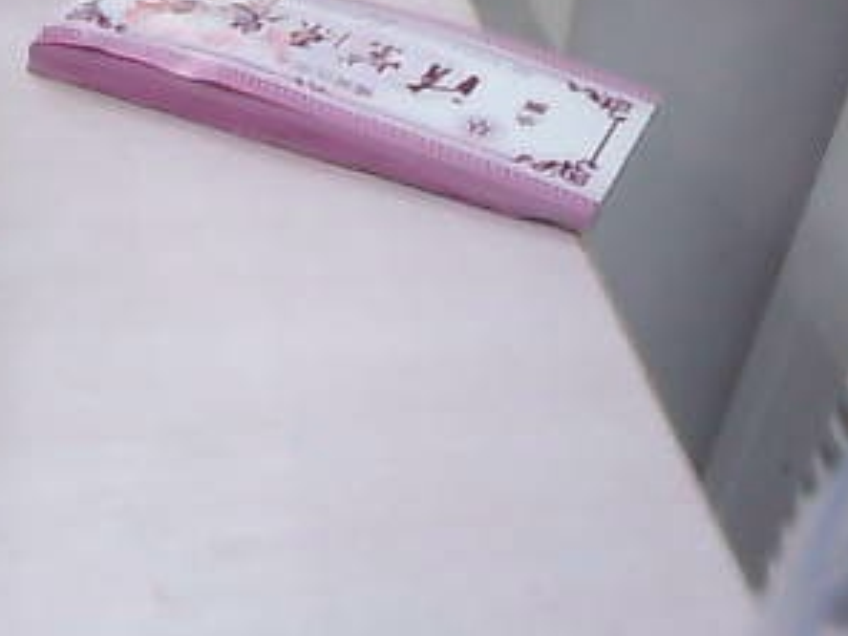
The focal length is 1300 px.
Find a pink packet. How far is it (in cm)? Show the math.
Position in the image: (342, 84)
Opposite edges: (79, 0), (626, 163)
Apparent span = √((626 - 79)² + (163 - 0)²) = 571 px
Real span ≈ 13.0 cm
Depth = focal length × real span / apparent span = 1300 × 13.0 / 571 = 29.6 cm
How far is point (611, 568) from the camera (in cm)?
19.1
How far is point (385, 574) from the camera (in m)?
0.189
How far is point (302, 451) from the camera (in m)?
0.206
